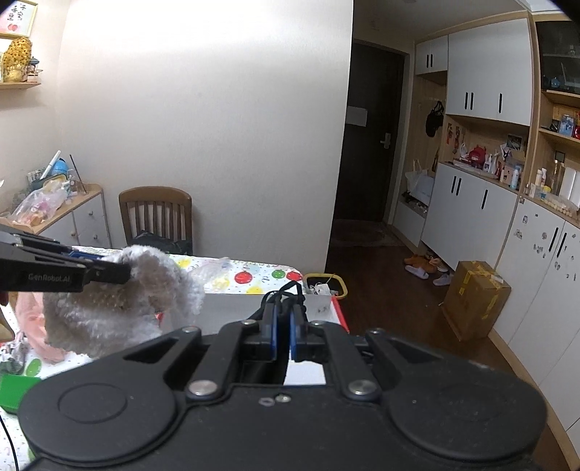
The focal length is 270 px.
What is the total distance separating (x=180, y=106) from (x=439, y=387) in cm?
136.7

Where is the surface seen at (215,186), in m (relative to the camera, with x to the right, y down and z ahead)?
(-0.345, -0.302, 1.291)

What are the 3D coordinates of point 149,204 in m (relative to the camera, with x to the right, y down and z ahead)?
(-0.707, -0.225, 1.280)

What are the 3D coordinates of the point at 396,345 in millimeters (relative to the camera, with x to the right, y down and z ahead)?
(37, 33, 81)

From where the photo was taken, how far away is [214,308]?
418 mm

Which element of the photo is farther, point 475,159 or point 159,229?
point 475,159

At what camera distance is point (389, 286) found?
196.4 cm

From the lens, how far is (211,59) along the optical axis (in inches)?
39.71

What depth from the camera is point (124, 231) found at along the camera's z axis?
4.256ft

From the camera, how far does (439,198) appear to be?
2095 millimetres

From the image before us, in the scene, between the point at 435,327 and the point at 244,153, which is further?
the point at 435,327

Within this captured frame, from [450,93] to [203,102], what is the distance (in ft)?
6.691

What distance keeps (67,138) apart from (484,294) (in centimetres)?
254.0

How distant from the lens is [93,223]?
1.147 m

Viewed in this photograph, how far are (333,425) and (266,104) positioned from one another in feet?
4.268

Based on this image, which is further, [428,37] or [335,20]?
[428,37]

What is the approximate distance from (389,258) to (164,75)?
2.263 metres

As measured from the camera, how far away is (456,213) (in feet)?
6.096

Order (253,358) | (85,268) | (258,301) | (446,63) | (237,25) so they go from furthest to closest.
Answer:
1. (446,63)
2. (237,25)
3. (258,301)
4. (85,268)
5. (253,358)

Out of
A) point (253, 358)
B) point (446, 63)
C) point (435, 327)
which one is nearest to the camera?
point (253, 358)

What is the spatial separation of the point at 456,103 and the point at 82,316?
2541mm

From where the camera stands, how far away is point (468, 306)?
1373 millimetres

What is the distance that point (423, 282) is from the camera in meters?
2.025
